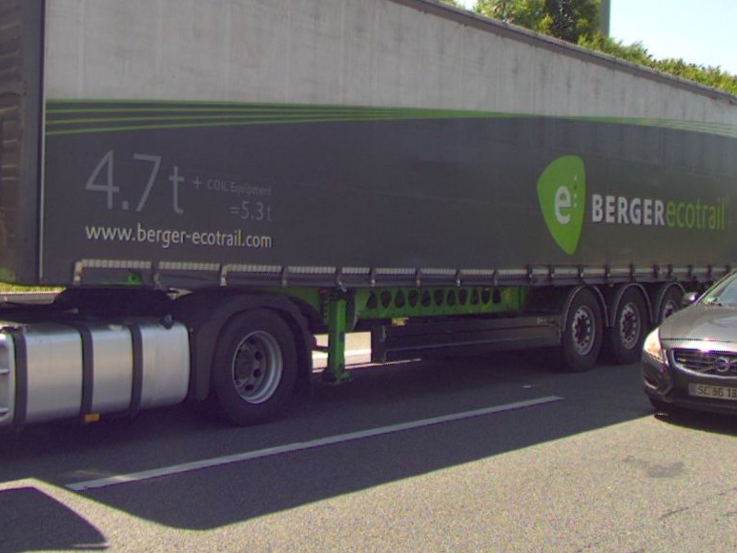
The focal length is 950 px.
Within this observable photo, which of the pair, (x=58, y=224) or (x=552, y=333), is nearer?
(x=58, y=224)

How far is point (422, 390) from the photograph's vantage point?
1009cm

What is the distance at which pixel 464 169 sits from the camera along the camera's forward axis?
10.2 metres

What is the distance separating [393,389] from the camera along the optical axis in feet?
33.4

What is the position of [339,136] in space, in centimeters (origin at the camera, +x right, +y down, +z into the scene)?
(-27, -122, 862)

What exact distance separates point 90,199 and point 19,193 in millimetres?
530

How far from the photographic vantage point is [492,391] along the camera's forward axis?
10.2 m

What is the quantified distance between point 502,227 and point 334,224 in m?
2.78

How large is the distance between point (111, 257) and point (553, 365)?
7420 mm

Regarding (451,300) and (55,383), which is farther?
(451,300)

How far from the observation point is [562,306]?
40.0 feet

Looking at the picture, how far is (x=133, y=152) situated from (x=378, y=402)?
3.67 m

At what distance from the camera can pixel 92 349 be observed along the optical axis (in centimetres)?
660

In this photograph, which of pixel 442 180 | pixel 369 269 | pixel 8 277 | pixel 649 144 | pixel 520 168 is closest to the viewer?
pixel 8 277

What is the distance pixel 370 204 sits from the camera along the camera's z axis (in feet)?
29.5

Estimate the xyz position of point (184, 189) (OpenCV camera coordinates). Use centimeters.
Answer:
(-142, -65, 714)

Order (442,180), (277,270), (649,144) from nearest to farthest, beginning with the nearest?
(277,270) < (442,180) < (649,144)

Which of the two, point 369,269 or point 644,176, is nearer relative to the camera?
point 369,269

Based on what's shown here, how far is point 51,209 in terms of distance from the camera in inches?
249

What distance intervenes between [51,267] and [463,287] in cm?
597

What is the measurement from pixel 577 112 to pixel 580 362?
9.73 ft

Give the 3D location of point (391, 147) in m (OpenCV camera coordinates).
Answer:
(0.19, -1.20, 9.22)

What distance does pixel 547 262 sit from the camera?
11485 millimetres
